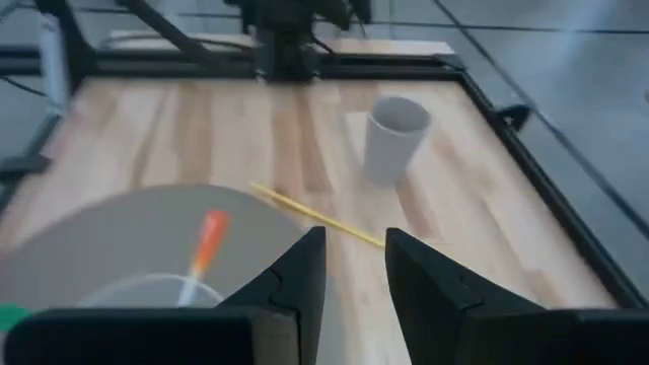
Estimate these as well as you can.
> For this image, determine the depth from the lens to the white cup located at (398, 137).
Around 16.1 inches.
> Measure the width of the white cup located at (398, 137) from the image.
Around 2.7 inches.
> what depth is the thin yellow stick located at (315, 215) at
Around 16.9 inches.
